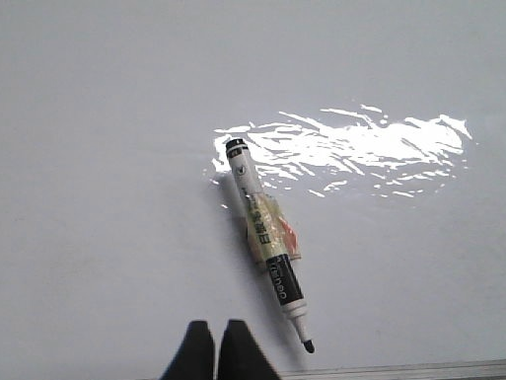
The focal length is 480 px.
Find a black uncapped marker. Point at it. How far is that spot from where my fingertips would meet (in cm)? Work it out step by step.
Where the fingertips would meet: at (214, 355), depth ≈ 11.6 cm
Black uncapped marker: at (267, 242), depth ≈ 28.8 cm
Forward = object depth - fingertip depth = 28.8 - 11.6 = 17.2 cm
Right of the fingertips ≈ 3.1 cm
Down from the fingertips ≈ -1.8 cm
Total distance = √(forward² + right² + down²) = √(17.2² + 3.1² + (-1.8)²) = 17.6 cm
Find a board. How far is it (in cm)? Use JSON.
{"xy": [49, 197], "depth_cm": 31.9}
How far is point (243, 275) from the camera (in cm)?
30.6
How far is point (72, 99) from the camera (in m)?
0.35
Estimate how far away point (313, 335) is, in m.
0.29
